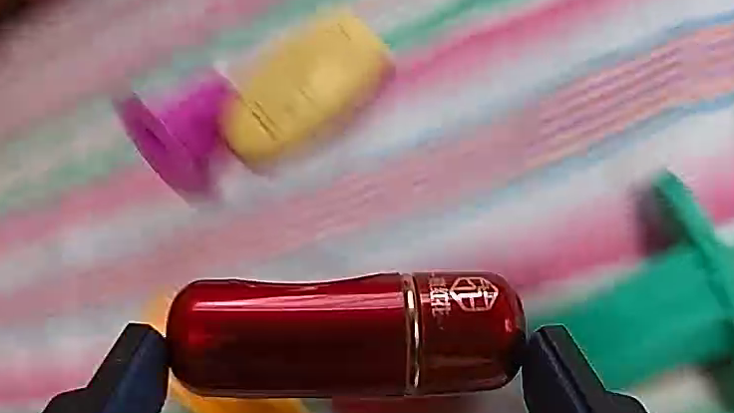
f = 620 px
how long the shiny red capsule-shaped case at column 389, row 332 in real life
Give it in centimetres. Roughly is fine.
7 centimetres.
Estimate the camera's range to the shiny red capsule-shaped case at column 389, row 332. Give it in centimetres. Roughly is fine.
12 centimetres.
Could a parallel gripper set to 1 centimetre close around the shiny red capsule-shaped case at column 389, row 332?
No.
